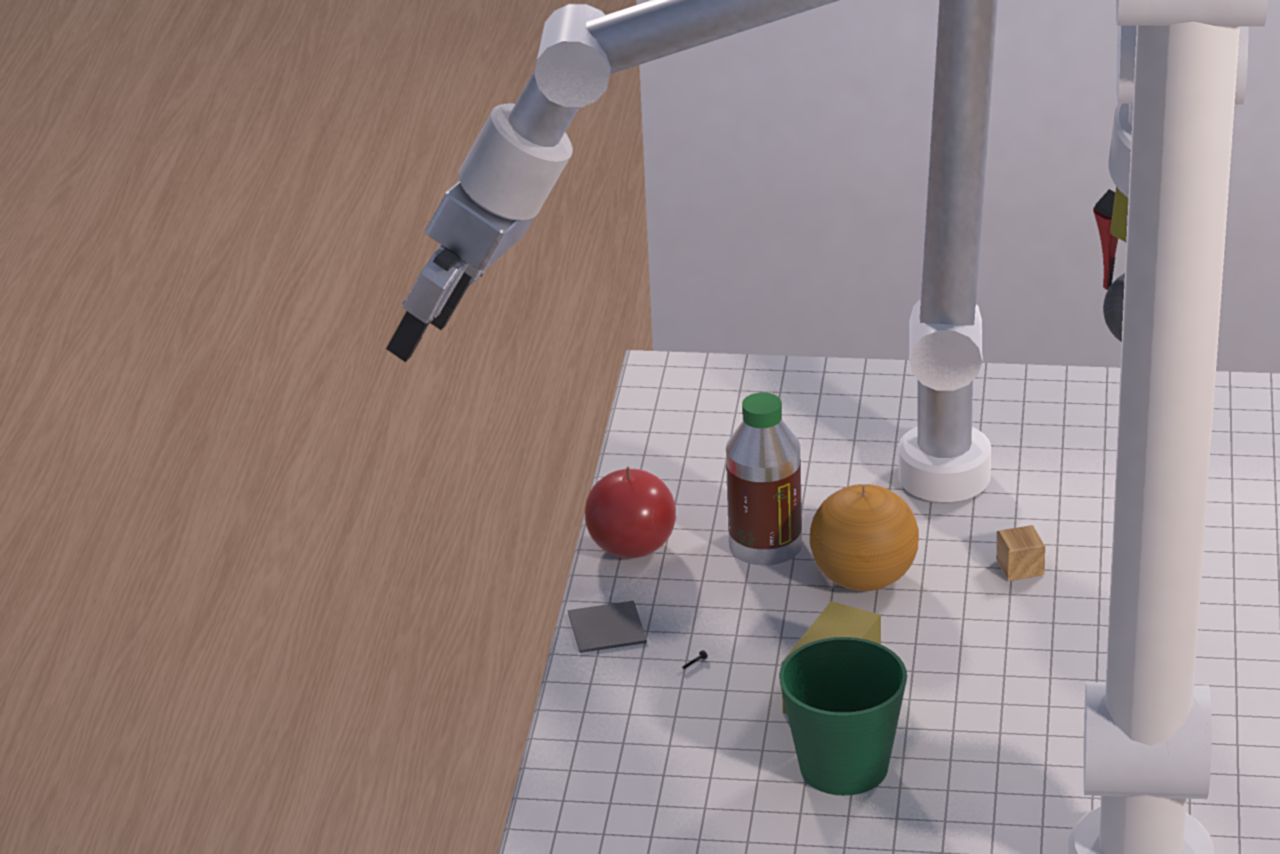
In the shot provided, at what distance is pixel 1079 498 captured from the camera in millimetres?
2660

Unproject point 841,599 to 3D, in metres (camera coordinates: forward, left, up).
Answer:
(2.563, -0.152, -0.130)

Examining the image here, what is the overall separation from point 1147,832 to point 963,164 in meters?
0.548

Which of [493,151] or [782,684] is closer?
[782,684]

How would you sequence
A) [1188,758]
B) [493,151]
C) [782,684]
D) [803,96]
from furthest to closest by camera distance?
1. [803,96]
2. [493,151]
3. [782,684]
4. [1188,758]

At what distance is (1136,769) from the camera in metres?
2.185

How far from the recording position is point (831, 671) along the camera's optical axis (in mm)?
2396

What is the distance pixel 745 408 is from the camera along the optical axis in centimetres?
255.0

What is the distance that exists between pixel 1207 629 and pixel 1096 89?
0.596 metres

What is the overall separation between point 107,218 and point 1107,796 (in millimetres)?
2818

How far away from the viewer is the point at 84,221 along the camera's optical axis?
4.781 metres

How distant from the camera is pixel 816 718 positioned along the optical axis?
2.324m

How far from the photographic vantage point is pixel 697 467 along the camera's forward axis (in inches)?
107.02

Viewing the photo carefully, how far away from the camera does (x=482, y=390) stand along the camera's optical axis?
4371mm

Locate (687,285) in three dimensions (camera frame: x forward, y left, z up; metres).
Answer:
(3.079, -0.043, 0.128)

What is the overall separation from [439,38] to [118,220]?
2.222 feet

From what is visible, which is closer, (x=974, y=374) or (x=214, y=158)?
(x=974, y=374)
